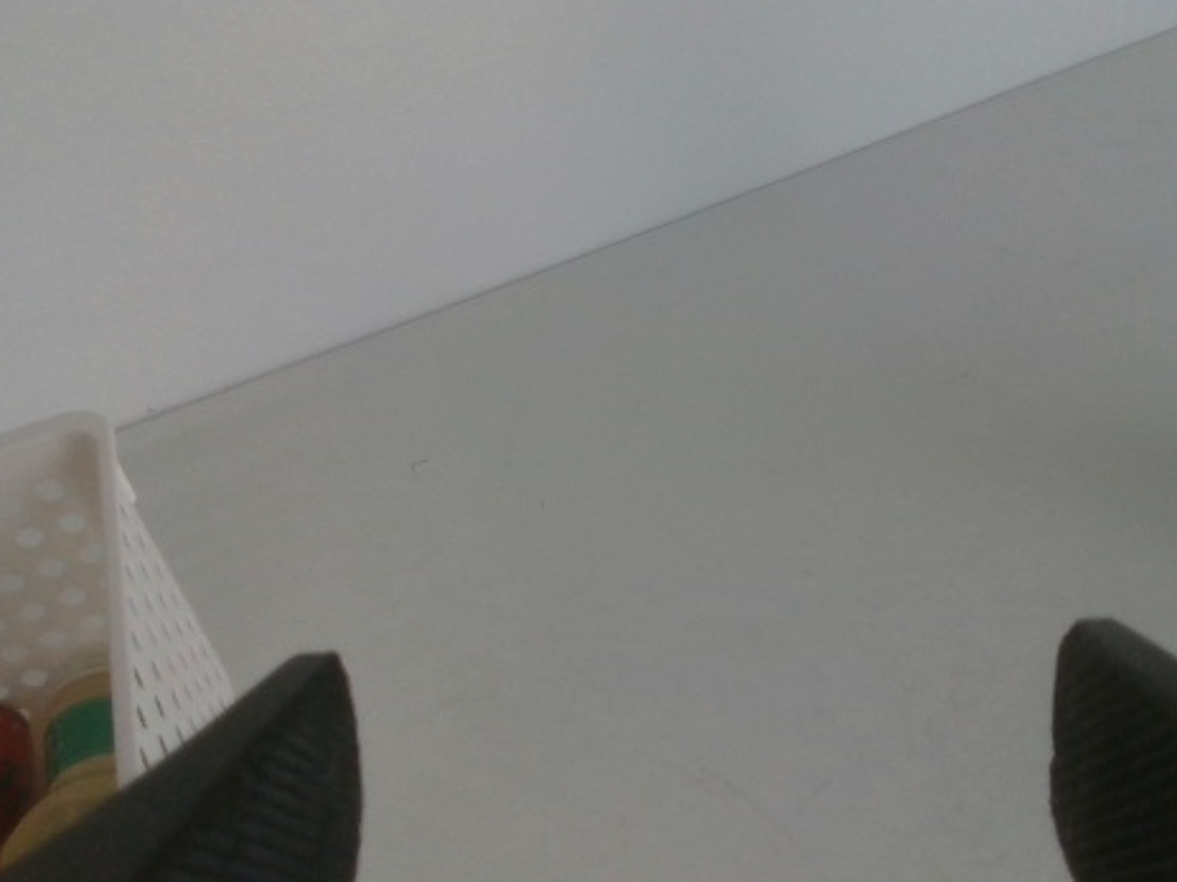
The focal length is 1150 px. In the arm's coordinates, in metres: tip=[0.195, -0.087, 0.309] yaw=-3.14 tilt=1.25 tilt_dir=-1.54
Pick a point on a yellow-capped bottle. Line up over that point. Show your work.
Yellow-capped bottle: at (74, 746)
Where the gripper would land: below the image
Offset right in the image ≈ -0.245 m
Offset up in the image ≈ 0.172 m
Image right, in the arm's axes = (cos(yaw), sin(yaw)) = (cos(-3.14), sin(-3.14)) = (-1.000, -0.002)
Image up, in the arm's axes = (-sin(yaw), cos(yaw)) = (0.002, -1.000)
Move = offset right × image right + offset up × image up = -0.245 × (-1.000, -0.002) + 0.172 × (0.002, -1.000) = (0.245, -0.172) m
Goal = tip + move = (0.195, -0.087) + (0.245, -0.172) = (0.440, -0.259) m
Distance to move = √(0.245² + (-0.172)²) = 0.299 m
Lined up already (within 0.02 m)? 0.299 ≥ 0.02, so no
